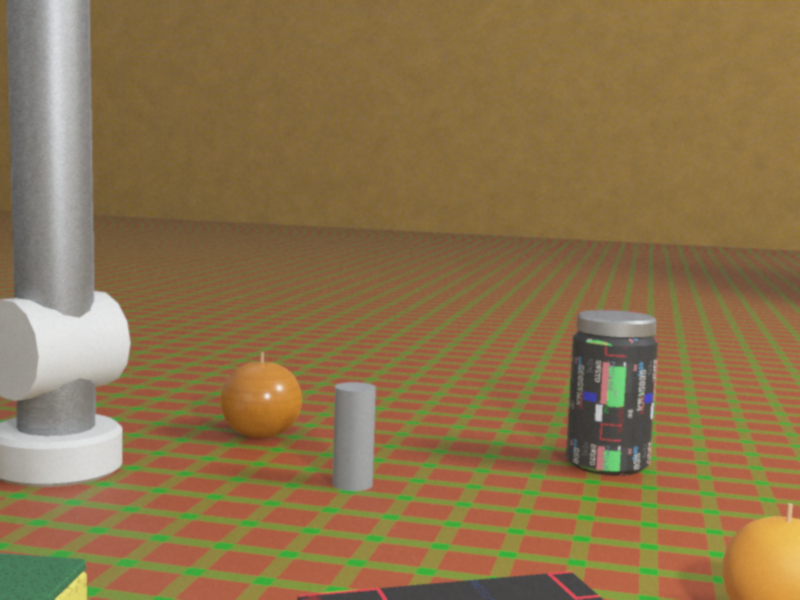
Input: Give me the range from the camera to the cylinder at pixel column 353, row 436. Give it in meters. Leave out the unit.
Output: 0.807
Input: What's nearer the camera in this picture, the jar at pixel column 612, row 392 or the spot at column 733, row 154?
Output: jar at pixel column 612, row 392
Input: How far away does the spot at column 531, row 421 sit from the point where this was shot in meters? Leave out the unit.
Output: 1.052
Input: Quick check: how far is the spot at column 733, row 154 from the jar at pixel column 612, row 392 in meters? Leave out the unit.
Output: 2.909
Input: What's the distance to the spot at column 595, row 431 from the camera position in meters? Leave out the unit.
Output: 0.870
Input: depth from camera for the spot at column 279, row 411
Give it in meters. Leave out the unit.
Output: 0.928
